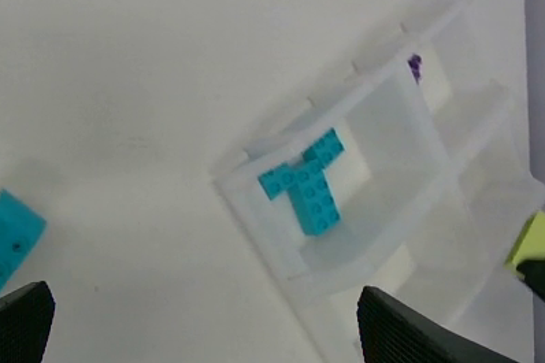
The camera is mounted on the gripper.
Input: Is the tray located at (336, 356) still farther away than 0.3m along the line the tool tip is pointing? (Y/N)
Output: N.
Input: Tell me the sideways distance I'd have to cover to line up with the tray located at (336, 356).
Output: Right 0.106m.
